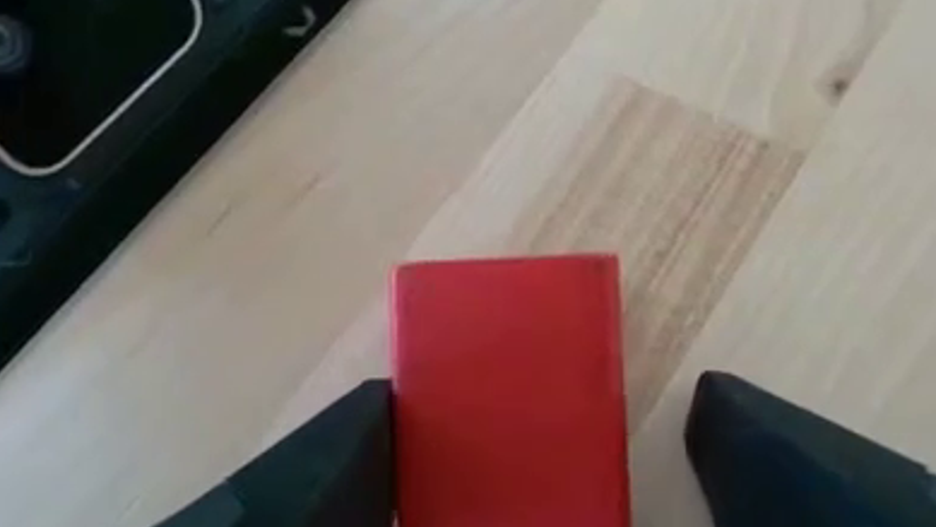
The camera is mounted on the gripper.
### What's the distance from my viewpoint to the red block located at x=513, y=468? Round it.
About 4 inches.

